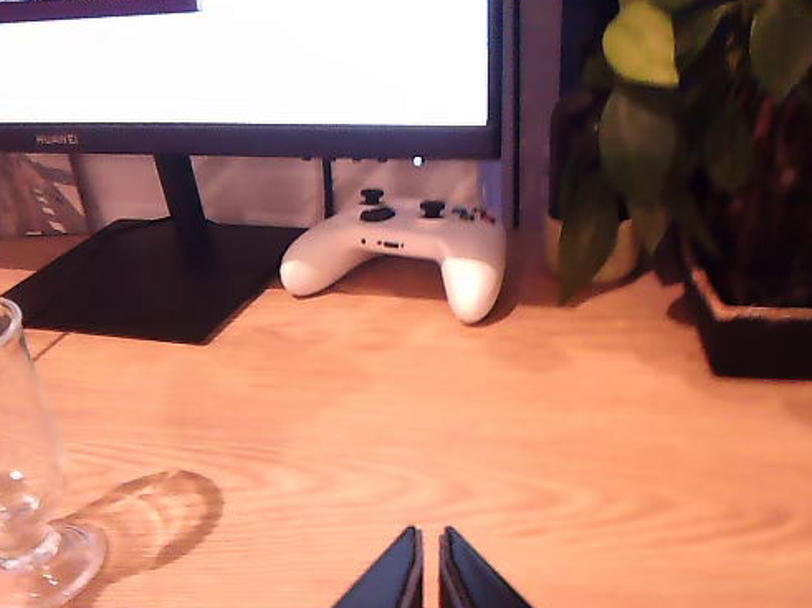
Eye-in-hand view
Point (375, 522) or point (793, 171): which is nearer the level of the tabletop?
Point (375, 522)

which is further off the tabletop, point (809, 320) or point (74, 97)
Point (74, 97)

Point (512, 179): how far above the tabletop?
5.1 centimetres

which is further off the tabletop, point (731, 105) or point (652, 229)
Point (731, 105)

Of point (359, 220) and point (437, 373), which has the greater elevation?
Point (359, 220)

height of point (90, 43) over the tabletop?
16.8 centimetres

